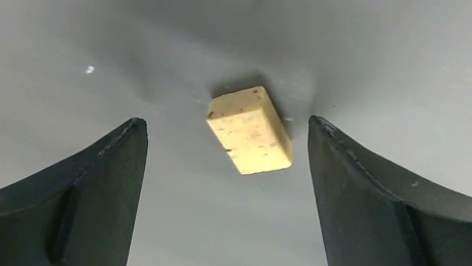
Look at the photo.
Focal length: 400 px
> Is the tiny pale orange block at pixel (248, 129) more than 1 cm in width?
yes
